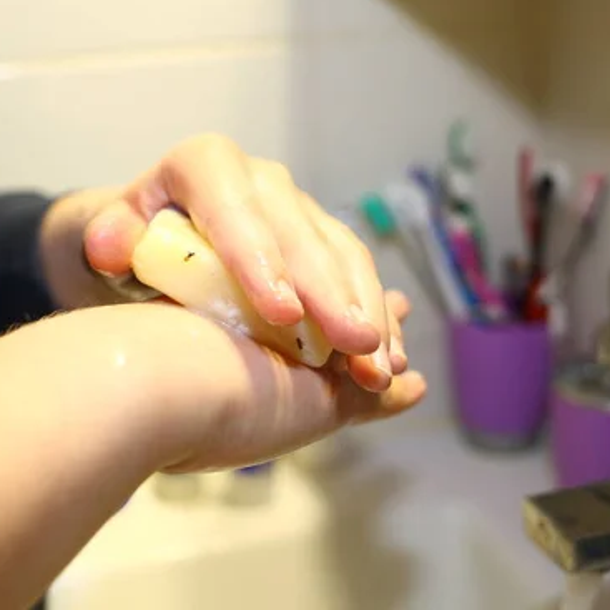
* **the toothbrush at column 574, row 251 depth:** 123 centimetres
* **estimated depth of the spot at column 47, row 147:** 115 centimetres
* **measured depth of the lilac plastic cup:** 119 centimetres
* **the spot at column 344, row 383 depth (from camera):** 82 centimetres
